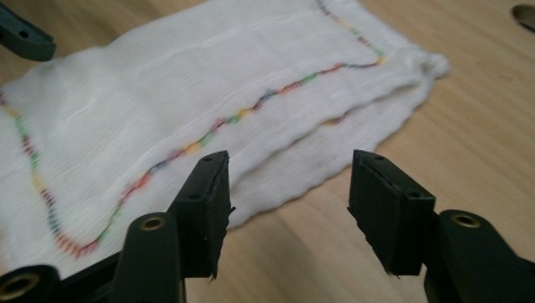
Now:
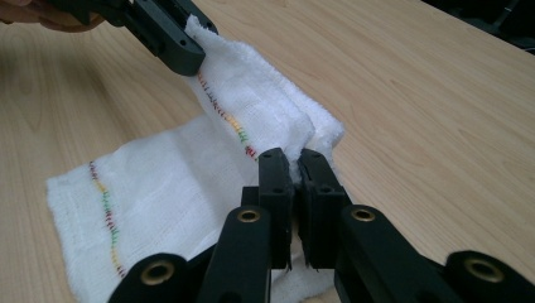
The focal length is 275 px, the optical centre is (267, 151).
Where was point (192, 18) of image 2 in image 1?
moved
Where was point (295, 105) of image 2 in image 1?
moved
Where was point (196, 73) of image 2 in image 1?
moved
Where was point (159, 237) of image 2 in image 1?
[88, 156]
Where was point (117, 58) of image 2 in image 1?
out of view
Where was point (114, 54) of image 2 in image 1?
out of view
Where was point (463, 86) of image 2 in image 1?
out of view
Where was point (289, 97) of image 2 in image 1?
moved
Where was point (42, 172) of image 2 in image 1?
out of view
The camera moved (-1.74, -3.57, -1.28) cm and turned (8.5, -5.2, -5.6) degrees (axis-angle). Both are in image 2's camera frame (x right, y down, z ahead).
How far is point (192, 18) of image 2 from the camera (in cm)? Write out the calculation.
Match in image 1: it moved, so can't triangulate
Depth ≈ 13.7 cm
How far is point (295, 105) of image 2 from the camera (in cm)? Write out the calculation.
Match in image 1: it moved, so can't triangulate
Depth ≈ 11.4 cm
